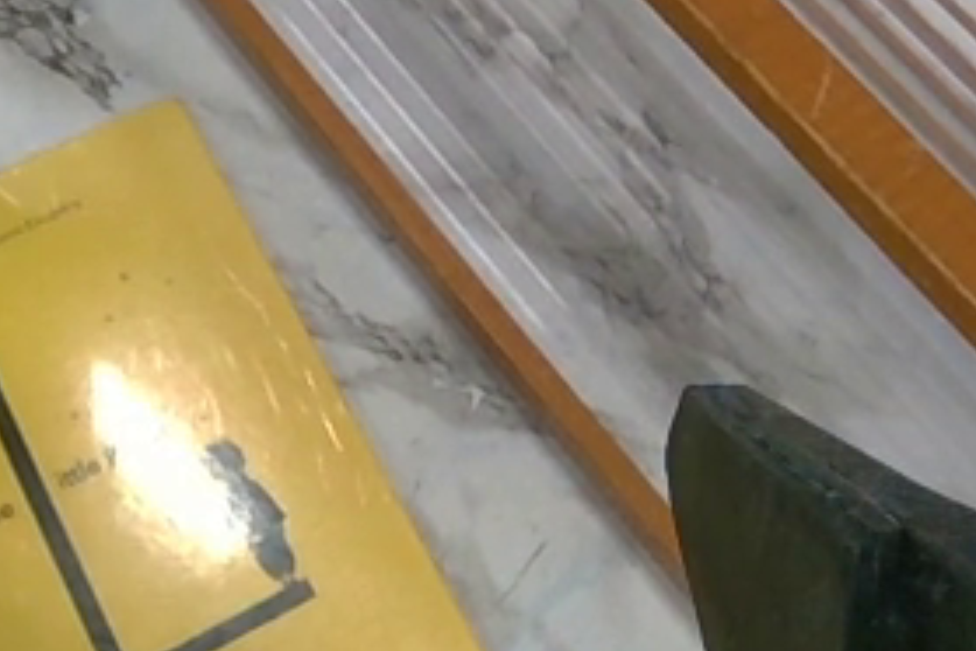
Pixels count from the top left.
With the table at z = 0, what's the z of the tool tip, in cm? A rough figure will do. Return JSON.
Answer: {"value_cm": 26}
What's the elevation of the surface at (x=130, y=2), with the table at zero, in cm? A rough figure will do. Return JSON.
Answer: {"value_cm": 0}
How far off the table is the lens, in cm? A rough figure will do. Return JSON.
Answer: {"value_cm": 40}
